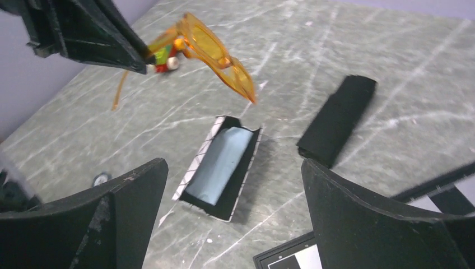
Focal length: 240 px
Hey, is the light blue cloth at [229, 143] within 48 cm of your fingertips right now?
yes

